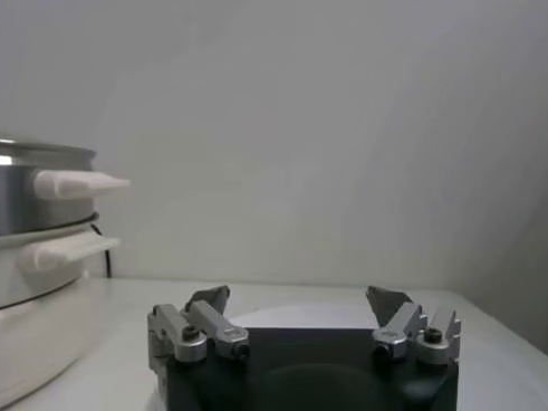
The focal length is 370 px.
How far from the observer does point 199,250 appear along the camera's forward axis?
0.673 metres

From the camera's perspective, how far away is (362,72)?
62.5 cm

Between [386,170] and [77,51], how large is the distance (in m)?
0.583

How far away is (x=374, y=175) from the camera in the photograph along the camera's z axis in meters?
0.647

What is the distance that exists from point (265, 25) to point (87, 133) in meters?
0.366

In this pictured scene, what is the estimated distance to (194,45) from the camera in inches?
24.91

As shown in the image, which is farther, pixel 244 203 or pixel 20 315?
pixel 244 203

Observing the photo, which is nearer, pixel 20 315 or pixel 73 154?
pixel 20 315

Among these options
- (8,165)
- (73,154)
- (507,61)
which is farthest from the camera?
(507,61)

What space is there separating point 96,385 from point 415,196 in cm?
55.3

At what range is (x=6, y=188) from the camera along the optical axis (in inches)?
11.08

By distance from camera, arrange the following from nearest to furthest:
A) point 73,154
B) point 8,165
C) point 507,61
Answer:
point 8,165 → point 73,154 → point 507,61

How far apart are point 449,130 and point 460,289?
0.294 m

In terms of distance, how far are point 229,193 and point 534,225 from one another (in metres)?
0.556

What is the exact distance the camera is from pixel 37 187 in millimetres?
299

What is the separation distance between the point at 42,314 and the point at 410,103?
23.69 inches

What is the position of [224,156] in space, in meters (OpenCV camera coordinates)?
(-0.087, -0.086, 0.651)

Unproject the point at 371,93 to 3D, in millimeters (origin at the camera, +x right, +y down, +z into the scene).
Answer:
(168, -194, 630)

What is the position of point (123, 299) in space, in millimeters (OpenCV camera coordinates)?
(-235, 147, 574)

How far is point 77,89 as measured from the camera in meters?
0.652

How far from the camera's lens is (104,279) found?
0.669 metres

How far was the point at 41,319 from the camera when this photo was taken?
0.318 m
